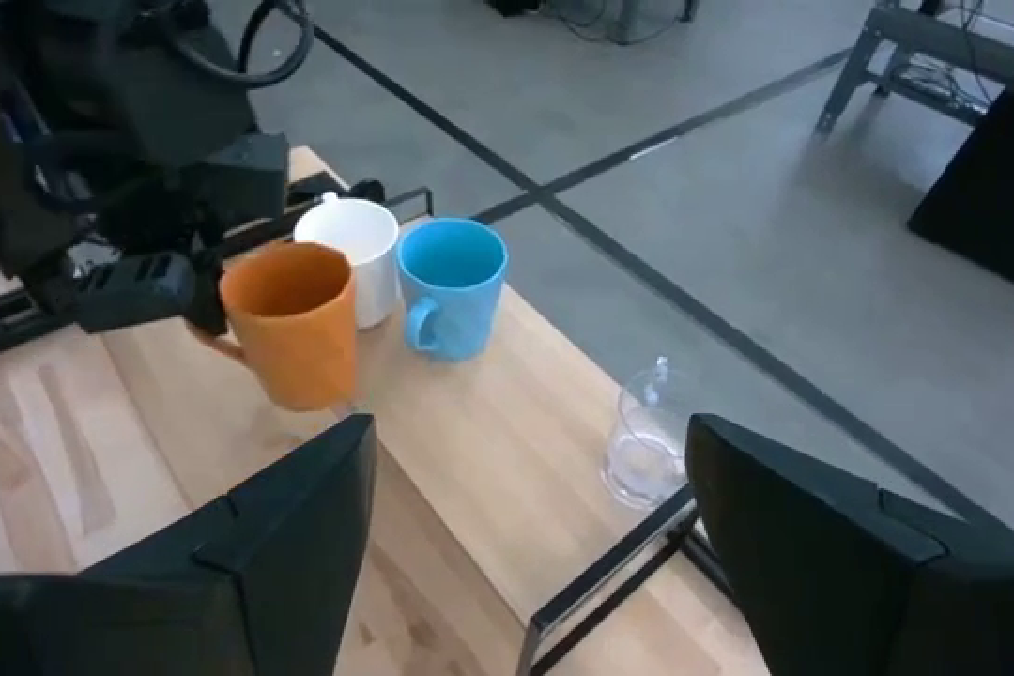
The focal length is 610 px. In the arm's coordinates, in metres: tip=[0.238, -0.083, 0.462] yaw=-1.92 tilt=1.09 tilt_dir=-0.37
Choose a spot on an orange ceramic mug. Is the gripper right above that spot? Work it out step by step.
Orange ceramic mug: at (293, 322)
Spot straight below the gripper: below the image
Offset right in the image ≈ -0.127 m
Offset up in the image ≈ 0.202 m
Image right, in the arm's axes = (cos(yaw), sin(yaw)) = (cos(-1.92), sin(-1.92)) = (-0.342, -0.940)
Image up, in the arm's axes = (-sin(yaw), cos(yaw)) = (0.940, -0.342)
Move = offset right × image right + offset up × image up = -0.127 × (-0.342, -0.940) + 0.202 × (0.940, -0.342) = (0.233, 0.050) m
New position = tip + move = (0.238, -0.083) + (0.233, 0.050) = (0.471, -0.033) m
Distance to move = √(0.233² + 0.050²) = 0.238 m
Lined up (within 0.02 m)? 0.238 ≥ 0.02, so no
